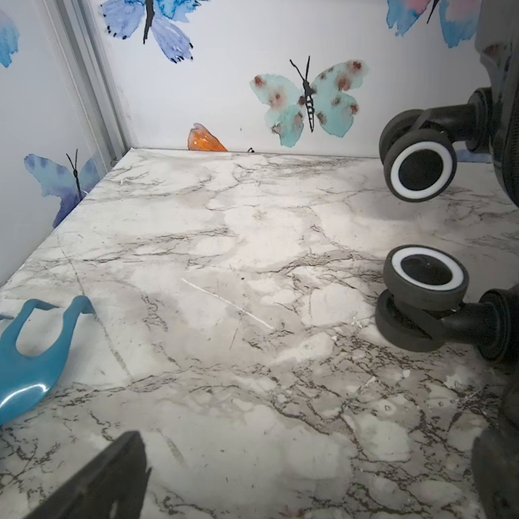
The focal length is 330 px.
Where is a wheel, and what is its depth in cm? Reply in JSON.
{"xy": [422, 156], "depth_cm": 24.4}
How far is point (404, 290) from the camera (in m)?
0.203
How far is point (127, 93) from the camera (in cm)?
43.3
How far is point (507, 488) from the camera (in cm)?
7.2
